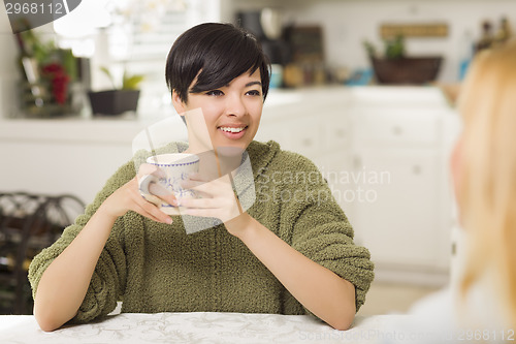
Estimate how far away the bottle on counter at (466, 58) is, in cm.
393.9
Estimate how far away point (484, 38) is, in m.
3.825
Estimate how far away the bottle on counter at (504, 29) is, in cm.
377.1
